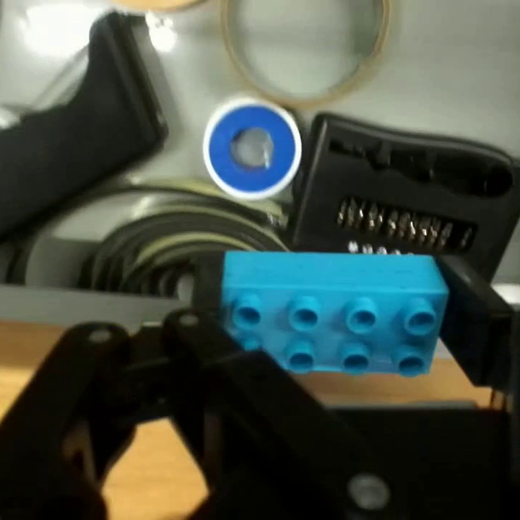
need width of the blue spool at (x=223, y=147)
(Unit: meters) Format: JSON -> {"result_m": 0.062}
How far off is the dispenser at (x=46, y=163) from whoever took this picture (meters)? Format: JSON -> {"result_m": 0.334}
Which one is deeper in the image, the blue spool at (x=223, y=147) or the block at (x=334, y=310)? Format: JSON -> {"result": "blue spool"}
